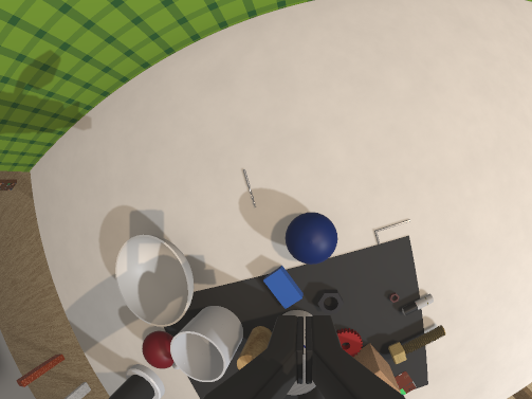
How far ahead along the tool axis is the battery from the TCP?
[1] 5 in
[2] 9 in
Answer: [2] 9 in
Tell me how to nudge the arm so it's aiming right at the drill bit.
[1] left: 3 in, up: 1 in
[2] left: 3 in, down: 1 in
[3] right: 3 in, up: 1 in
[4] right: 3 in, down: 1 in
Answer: [1] left: 3 in, up: 1 in
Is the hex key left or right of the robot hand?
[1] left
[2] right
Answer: [2] right
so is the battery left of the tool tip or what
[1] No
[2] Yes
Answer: [1] No
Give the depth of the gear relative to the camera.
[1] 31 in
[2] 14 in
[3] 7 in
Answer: [2] 14 in
